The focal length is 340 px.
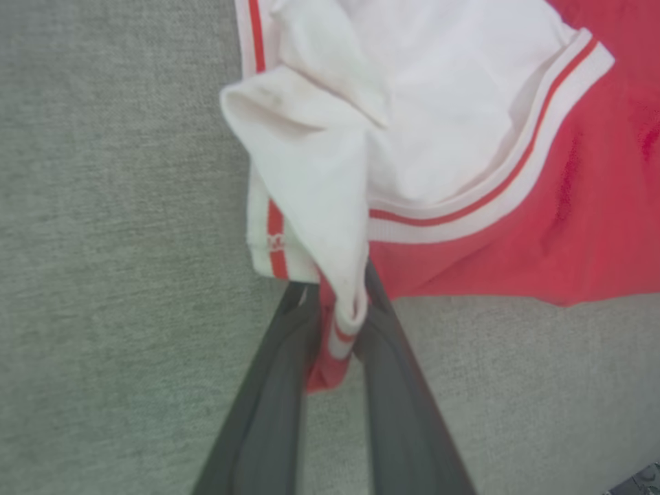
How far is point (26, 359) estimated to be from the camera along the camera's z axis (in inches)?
4.04

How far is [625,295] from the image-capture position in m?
0.159

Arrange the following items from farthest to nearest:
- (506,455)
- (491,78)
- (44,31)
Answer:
(506,455) → (491,78) → (44,31)

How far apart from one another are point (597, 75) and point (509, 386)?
0.140m

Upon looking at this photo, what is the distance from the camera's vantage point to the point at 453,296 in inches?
5.31

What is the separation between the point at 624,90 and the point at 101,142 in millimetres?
226

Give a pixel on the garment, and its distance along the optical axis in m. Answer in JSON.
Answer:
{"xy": [634, 172], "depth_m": 0.151}

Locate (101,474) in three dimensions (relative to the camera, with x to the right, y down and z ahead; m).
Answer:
(-0.072, 0.072, 0.108)

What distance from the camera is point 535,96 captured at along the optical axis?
0.422ft

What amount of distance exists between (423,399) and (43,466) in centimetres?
12.0

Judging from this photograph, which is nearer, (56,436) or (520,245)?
(56,436)

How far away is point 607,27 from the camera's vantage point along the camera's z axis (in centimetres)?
14.8

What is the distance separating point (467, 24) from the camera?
0.125 meters

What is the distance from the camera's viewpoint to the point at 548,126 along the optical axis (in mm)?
128

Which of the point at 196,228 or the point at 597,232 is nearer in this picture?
the point at 196,228

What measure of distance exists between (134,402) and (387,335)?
3.46 inches

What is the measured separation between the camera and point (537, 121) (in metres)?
0.127

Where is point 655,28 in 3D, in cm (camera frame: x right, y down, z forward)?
(17.8, -12.0, 16.0)
